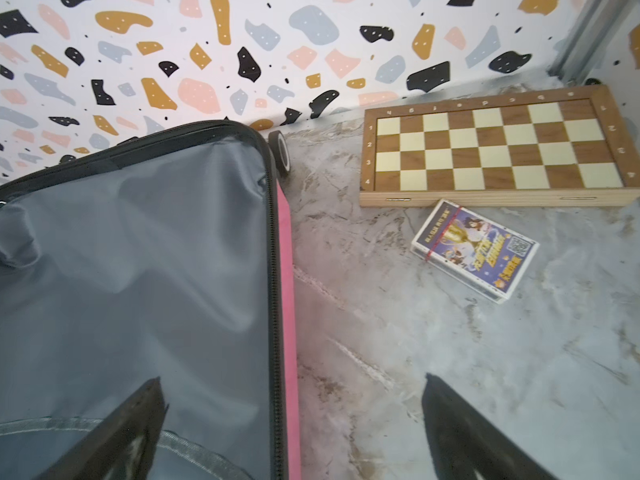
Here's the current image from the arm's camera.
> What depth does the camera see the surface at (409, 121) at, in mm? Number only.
330
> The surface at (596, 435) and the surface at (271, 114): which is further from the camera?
surface at (271, 114)
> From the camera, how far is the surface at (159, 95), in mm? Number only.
382
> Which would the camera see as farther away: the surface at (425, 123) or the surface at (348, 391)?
surface at (425, 123)
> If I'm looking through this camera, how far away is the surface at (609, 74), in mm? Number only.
343
